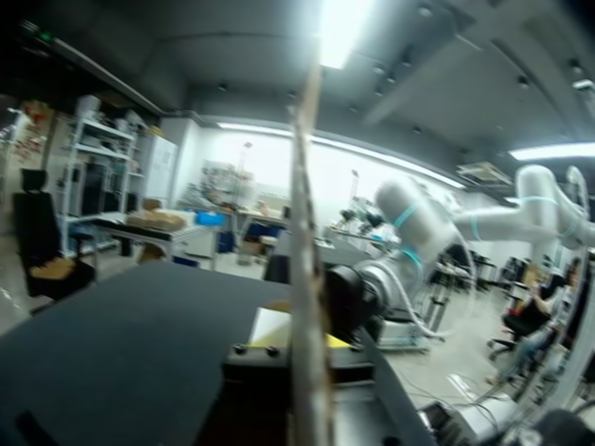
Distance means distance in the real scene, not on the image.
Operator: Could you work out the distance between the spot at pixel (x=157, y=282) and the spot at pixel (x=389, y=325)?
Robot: 5 feet
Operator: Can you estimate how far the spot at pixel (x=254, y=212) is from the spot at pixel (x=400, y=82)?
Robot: 11 feet
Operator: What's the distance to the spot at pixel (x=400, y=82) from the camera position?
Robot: 8 feet
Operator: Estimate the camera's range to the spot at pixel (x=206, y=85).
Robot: 13 feet
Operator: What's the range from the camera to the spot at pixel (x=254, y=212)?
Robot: 15 feet
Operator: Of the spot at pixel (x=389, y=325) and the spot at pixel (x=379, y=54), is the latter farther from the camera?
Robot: yes
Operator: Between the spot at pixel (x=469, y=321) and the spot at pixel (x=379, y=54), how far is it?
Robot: 13 feet
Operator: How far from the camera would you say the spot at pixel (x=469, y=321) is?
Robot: 8 feet
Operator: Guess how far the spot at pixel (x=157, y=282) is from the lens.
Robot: 2 feet
